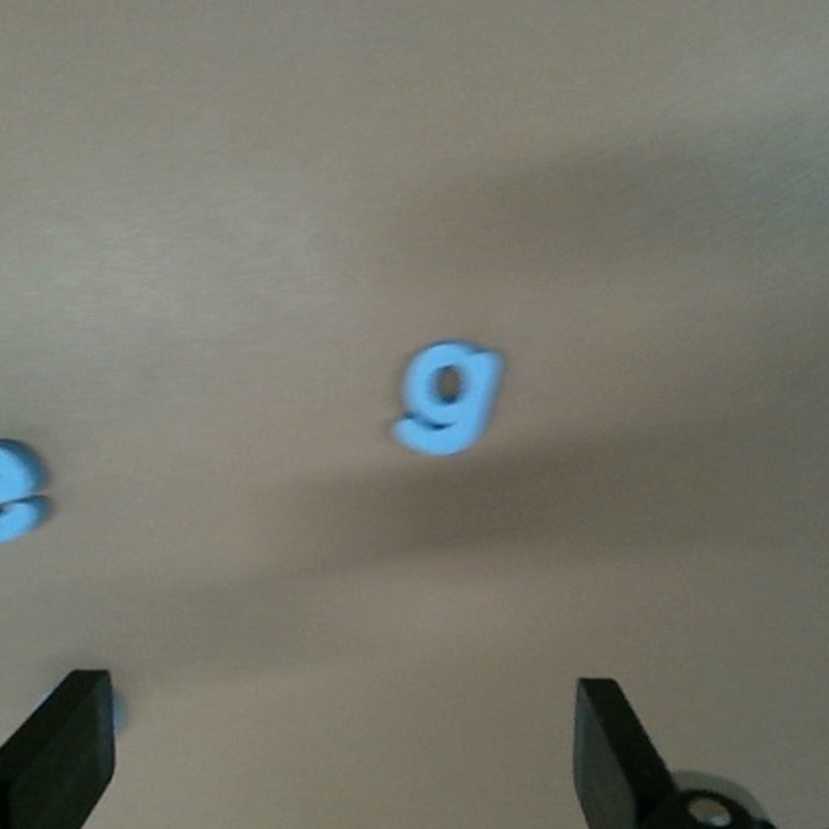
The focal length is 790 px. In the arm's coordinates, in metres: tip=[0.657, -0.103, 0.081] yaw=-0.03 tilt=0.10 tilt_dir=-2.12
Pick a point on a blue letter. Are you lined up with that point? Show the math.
Blue letter: pixel (439, 427)
Spot straight below the gripper: (374, 568)
Offset right in the picture ≈ 0.021 m
Offset up in the picture ≈ 0.046 m
Picture right, in the arm's axes = (cos(yaw), sin(yaw)) = (cos(-0.03), sin(-0.03)) = (1.000, -0.030)
Picture up, in the arm's axes = (-sin(yaw), cos(yaw)) = (0.030, 1.000)
Move = offset right × picture right + offset up × picture up = 0.021 × (1.000, -0.030) + 0.046 × (0.030, 1.000) = (0.022, 0.045) m
New position = tip + move = (0.657, -0.103) + (0.022, 0.045) = (0.679, -0.058) m
Distance to move = √(0.022² + 0.045²) = 0.050 m
Lined up (within 0.02 m)? 0.050 ≥ 0.02, so no
